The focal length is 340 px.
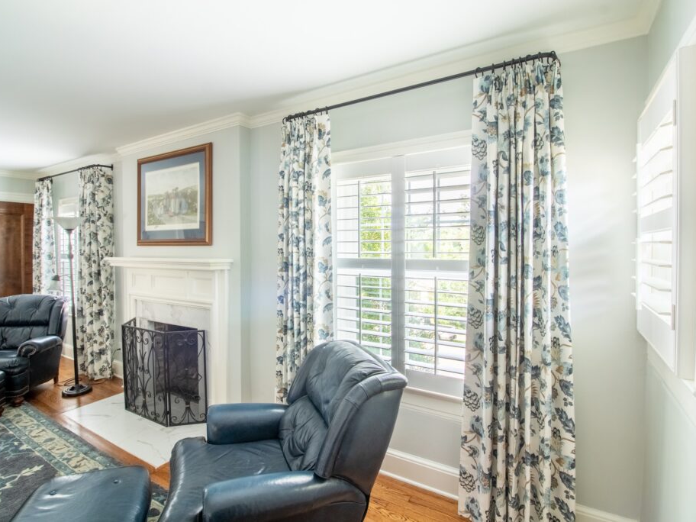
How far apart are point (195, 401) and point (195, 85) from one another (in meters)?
2.63

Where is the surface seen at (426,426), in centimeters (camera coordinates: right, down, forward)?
(51, 107, 223)

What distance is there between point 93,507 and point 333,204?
2076 mm

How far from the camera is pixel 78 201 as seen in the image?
434cm

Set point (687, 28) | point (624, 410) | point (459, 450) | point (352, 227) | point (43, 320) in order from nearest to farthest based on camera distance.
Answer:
point (687, 28) < point (624, 410) < point (459, 450) < point (352, 227) < point (43, 320)

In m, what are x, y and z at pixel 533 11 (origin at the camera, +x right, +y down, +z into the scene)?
(0.88, -1.19, 1.65)

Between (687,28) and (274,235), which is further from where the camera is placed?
(274,235)

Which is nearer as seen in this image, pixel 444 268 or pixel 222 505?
pixel 222 505

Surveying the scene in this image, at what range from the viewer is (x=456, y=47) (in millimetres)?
1947

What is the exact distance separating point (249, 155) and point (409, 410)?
2.40 meters

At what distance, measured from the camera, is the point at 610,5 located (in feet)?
5.21

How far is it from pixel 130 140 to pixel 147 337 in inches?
80.0

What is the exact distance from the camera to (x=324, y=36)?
1829 mm

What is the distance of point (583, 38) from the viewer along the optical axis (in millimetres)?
1761

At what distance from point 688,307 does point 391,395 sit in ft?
3.37

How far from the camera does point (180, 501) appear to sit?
1.39 metres

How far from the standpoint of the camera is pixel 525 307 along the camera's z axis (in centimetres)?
175

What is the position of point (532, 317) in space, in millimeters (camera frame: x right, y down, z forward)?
(933, 284, 1754)

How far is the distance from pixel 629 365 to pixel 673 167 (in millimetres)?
1091

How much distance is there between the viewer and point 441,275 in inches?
85.8

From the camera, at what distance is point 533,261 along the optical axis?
176cm

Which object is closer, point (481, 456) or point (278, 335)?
point (481, 456)

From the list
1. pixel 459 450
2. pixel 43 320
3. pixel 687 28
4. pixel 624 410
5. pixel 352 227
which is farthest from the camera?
pixel 43 320
